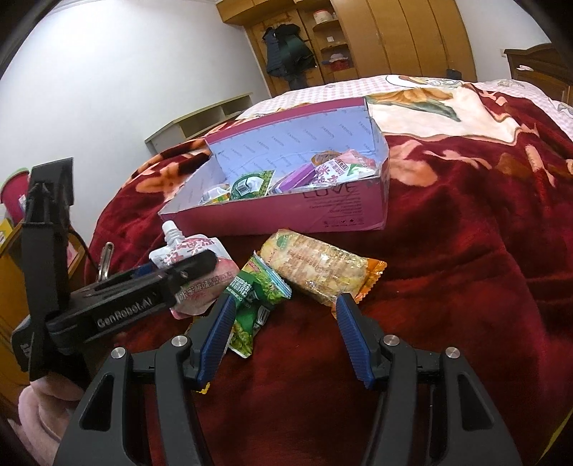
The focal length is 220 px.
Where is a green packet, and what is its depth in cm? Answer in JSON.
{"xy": [257, 288], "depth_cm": 15.7}
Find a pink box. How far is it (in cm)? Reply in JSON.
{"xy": [281, 141], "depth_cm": 31.4}
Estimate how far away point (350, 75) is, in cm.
215.7
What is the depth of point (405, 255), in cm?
15.4
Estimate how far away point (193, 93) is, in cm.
167.1
